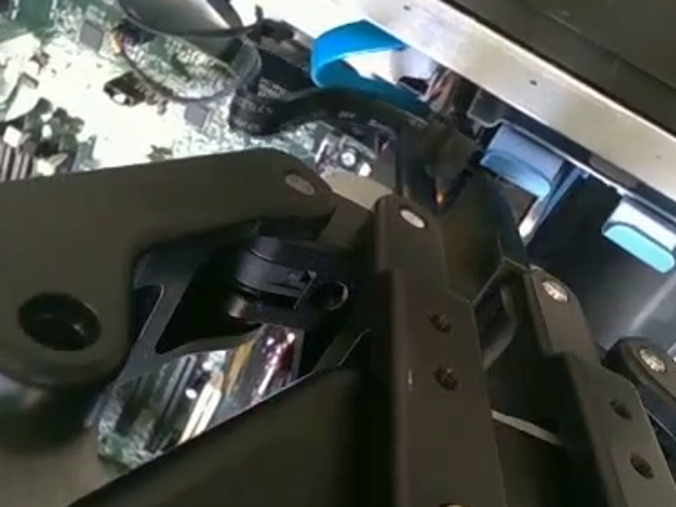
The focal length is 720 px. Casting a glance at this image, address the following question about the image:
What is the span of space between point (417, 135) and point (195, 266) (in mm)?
67

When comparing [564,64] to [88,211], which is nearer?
[88,211]

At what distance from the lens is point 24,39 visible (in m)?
0.351

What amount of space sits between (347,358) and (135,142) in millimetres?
288

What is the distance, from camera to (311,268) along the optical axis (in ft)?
0.350

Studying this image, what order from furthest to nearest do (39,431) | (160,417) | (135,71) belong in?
(160,417) > (135,71) > (39,431)

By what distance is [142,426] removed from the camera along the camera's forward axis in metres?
0.451

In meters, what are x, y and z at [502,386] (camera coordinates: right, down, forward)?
(0.025, 0.020, 0.108)

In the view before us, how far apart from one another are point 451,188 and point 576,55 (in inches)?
1.39

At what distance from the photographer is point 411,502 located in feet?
0.213

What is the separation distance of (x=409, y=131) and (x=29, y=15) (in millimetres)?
266

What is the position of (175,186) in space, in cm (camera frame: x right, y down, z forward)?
(-2.1, -0.9, 9.7)

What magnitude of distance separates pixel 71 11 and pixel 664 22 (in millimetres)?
289

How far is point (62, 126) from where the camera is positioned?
1.202 feet

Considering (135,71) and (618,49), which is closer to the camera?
(618,49)

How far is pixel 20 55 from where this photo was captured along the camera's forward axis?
35.6 centimetres

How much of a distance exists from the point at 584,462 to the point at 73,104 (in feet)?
1.090

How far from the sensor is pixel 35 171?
0.362 meters

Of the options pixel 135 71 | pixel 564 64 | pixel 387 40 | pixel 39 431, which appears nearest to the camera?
pixel 39 431

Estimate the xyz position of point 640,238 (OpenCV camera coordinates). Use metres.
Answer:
(0.065, -0.003, 0.149)

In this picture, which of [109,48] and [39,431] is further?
[109,48]

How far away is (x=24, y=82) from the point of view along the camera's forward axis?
1.183 ft

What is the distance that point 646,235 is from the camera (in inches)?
5.88
